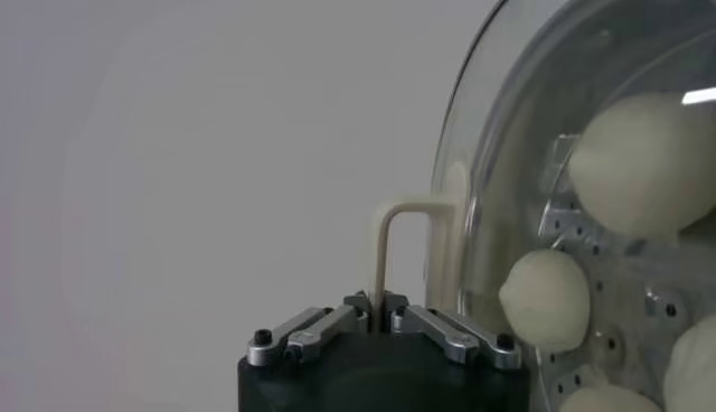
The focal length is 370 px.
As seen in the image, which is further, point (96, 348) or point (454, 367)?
point (96, 348)

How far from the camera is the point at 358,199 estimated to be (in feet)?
1.71

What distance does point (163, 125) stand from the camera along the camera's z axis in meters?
0.52

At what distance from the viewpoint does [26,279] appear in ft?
1.79

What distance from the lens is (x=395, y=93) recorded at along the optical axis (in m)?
0.51

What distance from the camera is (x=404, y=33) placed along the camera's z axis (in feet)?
1.66

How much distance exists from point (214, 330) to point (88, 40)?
44.6cm

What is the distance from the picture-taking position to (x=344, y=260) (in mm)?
524

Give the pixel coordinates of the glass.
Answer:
(648,158)

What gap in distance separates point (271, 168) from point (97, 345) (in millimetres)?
374

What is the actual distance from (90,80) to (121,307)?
0.33 metres

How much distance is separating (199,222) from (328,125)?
0.23m

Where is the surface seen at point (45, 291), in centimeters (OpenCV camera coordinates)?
(-46.6, 11.8, 54.5)

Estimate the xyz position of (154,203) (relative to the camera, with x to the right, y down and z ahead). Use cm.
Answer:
(-29.4, -1.3, 53.1)

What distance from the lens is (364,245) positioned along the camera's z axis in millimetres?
527

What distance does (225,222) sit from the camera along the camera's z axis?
52.9 centimetres

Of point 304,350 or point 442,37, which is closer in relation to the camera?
point 304,350
